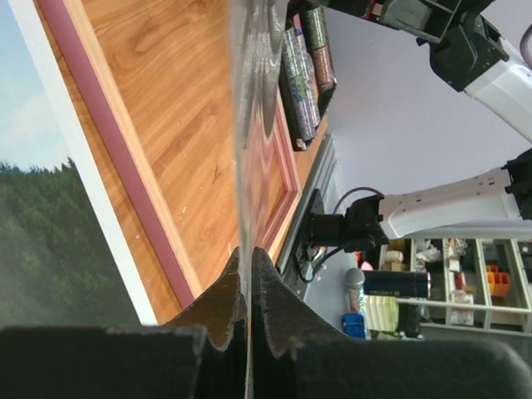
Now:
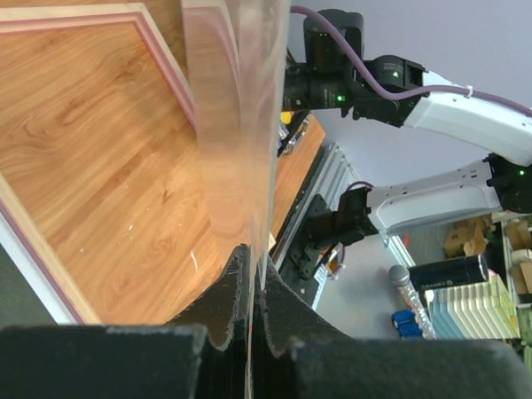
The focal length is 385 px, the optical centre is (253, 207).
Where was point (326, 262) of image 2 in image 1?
[312, 262]
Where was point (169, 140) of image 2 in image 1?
[225, 103]
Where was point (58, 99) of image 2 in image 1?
[133, 14]
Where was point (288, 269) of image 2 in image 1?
[290, 268]
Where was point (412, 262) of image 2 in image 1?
[358, 264]
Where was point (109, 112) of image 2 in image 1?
[180, 49]
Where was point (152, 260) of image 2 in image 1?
[198, 253]
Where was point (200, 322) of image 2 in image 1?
on the gripper
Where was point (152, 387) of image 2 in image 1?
on the gripper
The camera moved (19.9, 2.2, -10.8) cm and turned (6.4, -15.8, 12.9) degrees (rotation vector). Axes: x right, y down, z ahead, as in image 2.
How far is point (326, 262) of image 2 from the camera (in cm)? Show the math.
Same point in image 1: (312, 262)
Lens distortion: small
Without the rotation = (312, 262) rotated by (-6.4, 15.8, -12.9) degrees = (448, 285)
Shift in x = 448 - 326 = 122 px
Pixels from centre = 448 - 253 = 195 px
Depth = (focal length * move right - pixels from centre * move ahead) / shift = (385 * 19.9 - 195 * (-10.8)) / 122 = (7661.5 - (-2106)) / 122 = 9767.5 / 122 = 80.1 cm
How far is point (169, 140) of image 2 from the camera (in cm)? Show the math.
Same point in image 1: (225, 103)
Lens distortion: small
Without the rotation = (225, 103) rotated by (-6.4, 15.8, -12.9) degrees = (313, 144)
Shift in x = 313 - 169 = 144 px
Pixels from centre = 313 - 253 = 60 px
Depth = (focal length * move right - pixels from centre * move ahead) / shift = (385 * 19.9 - 60 * (-10.8)) / 144 = (7661.5 - (-648)) / 144 = 8309.5 / 144 = 57.7 cm
